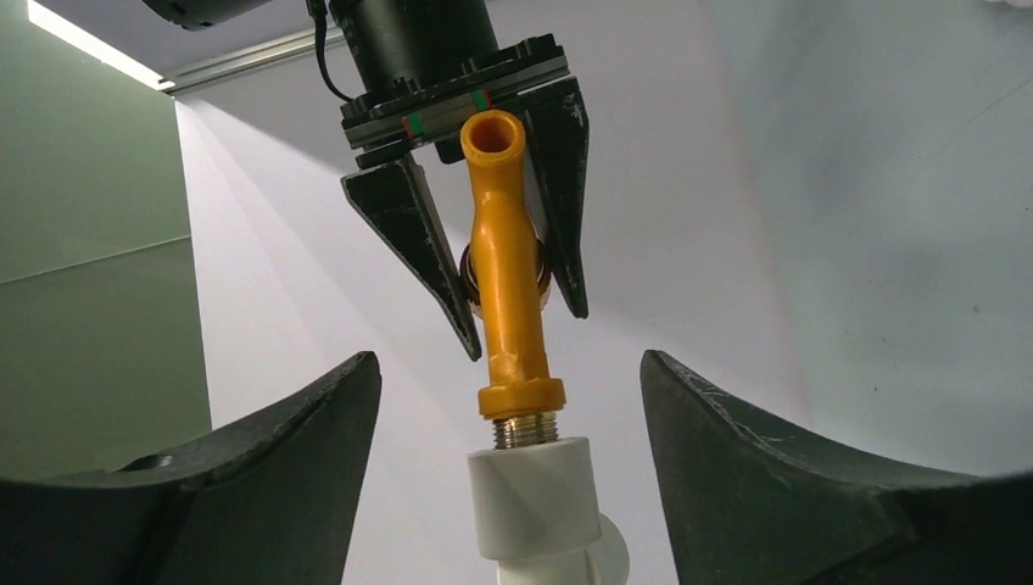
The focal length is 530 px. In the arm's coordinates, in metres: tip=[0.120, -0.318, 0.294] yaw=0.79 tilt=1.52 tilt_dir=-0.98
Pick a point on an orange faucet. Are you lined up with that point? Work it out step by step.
Orange faucet: pixel (509, 280)
Spot straight below the gripper: right of the picture
Gap right in the picture ~ -0.006 m
Gap up in the picture ~ -0.028 m
Picture right, in the arm's axes = (cos(yaw), sin(yaw)) = (cos(0.79), sin(0.79)) = (0.704, 0.710)
Picture up, in the arm's axes = (-sin(yaw), cos(yaw)) = (-0.710, 0.704)
Move = gap right * picture right + gap up * picture up = -0.006 * (0.704, 0.710) + (-0.028) * (-0.710, 0.704) = (0.016, -0.024) m
Target = tip + move = (0.120, -0.318) + (0.016, -0.024) = (0.136, -0.342) m
Distance to move = sqrt(0.016**2 + (-0.024)**2) = 0.029 m
Lined up (within 0.02 m)? 0.029 >= 0.02, so no
